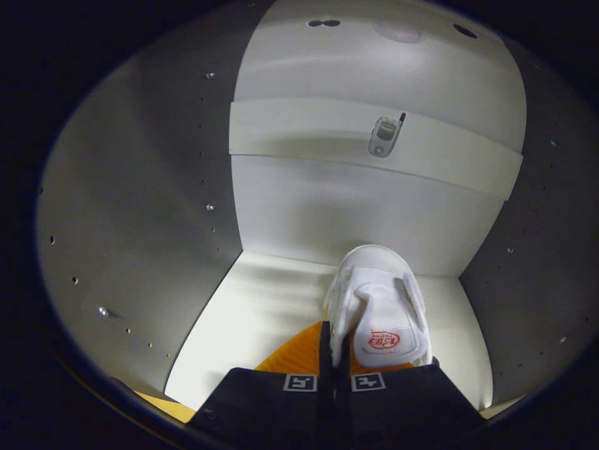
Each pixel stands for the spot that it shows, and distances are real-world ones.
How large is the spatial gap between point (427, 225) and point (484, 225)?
0.298ft

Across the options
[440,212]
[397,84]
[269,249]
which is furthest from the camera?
[269,249]

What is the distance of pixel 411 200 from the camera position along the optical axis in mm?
206

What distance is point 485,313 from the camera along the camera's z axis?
160 mm

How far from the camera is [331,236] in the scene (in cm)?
26.0

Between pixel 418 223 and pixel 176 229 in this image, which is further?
pixel 418 223

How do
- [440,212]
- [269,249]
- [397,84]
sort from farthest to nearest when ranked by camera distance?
[269,249], [440,212], [397,84]

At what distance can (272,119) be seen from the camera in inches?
7.76

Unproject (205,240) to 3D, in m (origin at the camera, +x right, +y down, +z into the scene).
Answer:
(-0.103, 0.018, 0.206)

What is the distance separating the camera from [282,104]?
185 millimetres

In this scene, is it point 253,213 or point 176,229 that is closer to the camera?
point 176,229

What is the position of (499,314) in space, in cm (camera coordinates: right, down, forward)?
(23.5, 12.6, 13.2)

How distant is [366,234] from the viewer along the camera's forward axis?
9.59 inches

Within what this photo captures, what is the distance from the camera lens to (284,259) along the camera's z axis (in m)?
0.289

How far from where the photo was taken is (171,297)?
5.81 inches

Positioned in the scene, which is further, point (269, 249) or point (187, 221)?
point (269, 249)

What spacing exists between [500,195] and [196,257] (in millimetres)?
364

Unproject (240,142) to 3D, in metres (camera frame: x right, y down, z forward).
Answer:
(-0.074, -0.111, 0.221)

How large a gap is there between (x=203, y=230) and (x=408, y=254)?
9.98 inches

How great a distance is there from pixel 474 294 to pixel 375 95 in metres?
0.322

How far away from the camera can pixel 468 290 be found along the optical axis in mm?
212

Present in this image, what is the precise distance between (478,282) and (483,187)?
155mm

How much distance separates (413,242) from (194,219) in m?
0.257
